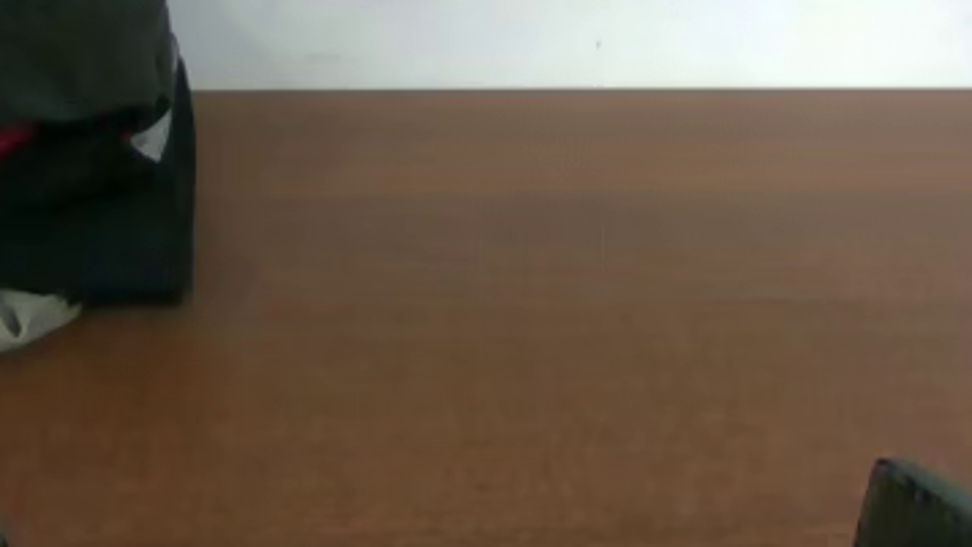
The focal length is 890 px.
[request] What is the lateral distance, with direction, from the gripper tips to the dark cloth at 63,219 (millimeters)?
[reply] 170 mm left, more or less.
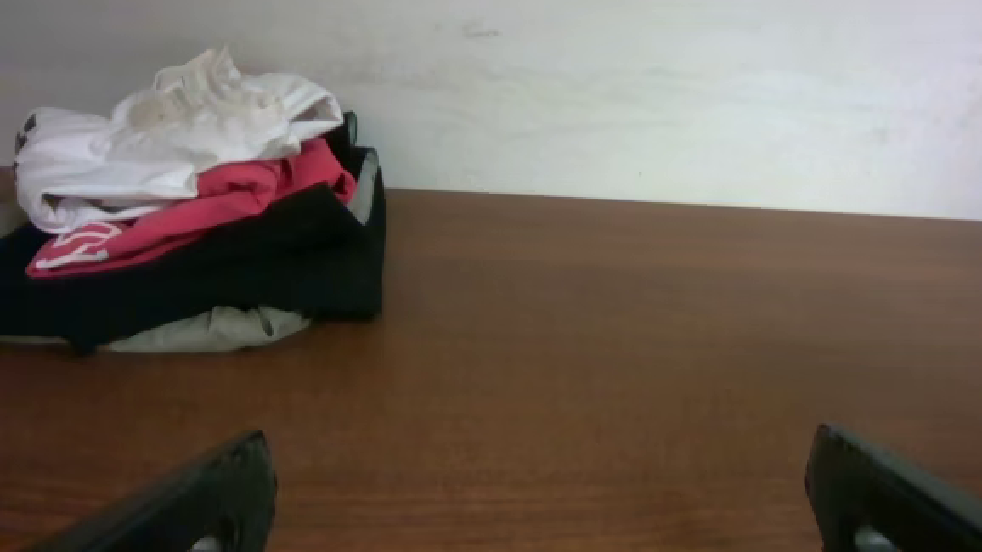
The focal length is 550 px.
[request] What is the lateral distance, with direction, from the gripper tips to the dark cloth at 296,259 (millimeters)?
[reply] 178 mm left, more or less.
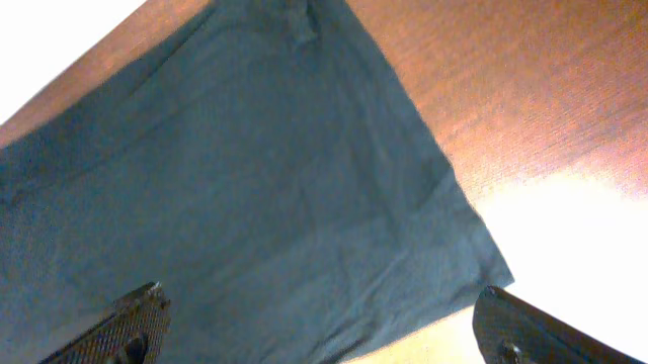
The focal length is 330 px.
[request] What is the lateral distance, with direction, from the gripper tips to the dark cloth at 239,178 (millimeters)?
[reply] 99 mm left, more or less.
